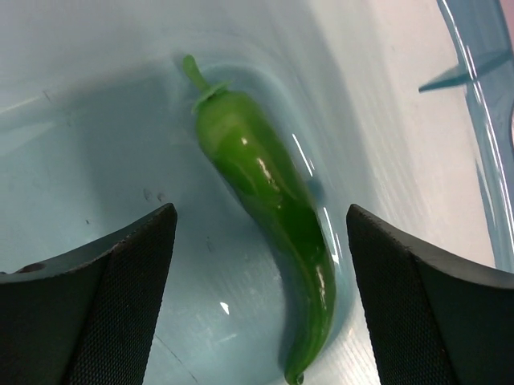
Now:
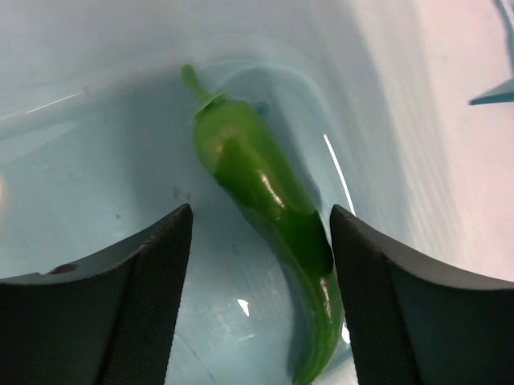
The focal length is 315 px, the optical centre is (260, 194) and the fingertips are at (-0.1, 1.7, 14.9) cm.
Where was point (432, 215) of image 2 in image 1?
[398, 202]
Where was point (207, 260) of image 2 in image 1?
[183, 261]
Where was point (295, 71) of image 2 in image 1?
[260, 70]
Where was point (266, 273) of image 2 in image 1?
[243, 272]
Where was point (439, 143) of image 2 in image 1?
[398, 130]
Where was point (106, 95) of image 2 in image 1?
[68, 98]
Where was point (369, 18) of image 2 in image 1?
[326, 14]
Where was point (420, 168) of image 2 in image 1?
[384, 157]
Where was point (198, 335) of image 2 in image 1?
[178, 336]
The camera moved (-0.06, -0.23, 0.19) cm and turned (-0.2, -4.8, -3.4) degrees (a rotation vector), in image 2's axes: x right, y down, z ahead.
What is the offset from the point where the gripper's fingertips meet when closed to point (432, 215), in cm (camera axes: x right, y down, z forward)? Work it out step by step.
Match in image 1: (398, 202)
Lens distortion: small
With the camera's turn undone = (398, 202) rotated by (0.2, 4.8, 3.4) degrees = (430, 211)
Disparity in y = 211 - 215 = -4 px, too small to triangulate
Depth: about 16.6 cm
Right of the camera = (x - centre x) * depth / focal length = (432 - 260) * 16.6 / 315 = 9.1 cm
Down from the camera = (y - centre y) * depth / focal length = (215 - 194) * 16.6 / 315 = 1.1 cm
From the fingertips = (right, down, depth) - fingertips = (9.1, 1.1, 16.6) - (-0.1, 1.7, 14.9) = (9.2, -0.6, 1.7) cm
Between the fingers? no
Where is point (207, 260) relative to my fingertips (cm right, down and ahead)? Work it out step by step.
Match in image 1: (183, 261)
Lens distortion: small
With the camera's turn undone = (183, 261) rotated by (0.2, 4.8, 3.4) degrees = (207, 255)
Disparity in y = 255 - 260 = -5 px, too small to triangulate
Depth: about 15.6 cm
Right of the camera = (x - centre x) * depth / focal length = (207 - 260) * 15.6 / 315 = -2.6 cm
Down from the camera = (y - centre y) * depth / focal length = (260 - 194) * 15.6 / 315 = 3.3 cm
From the fingertips = (right, down, depth) - fingertips = (-2.6, 3.3, 15.6) - (-0.1, 1.7, 14.9) = (-2.5, 1.6, 0.7) cm
Between the fingers? maybe
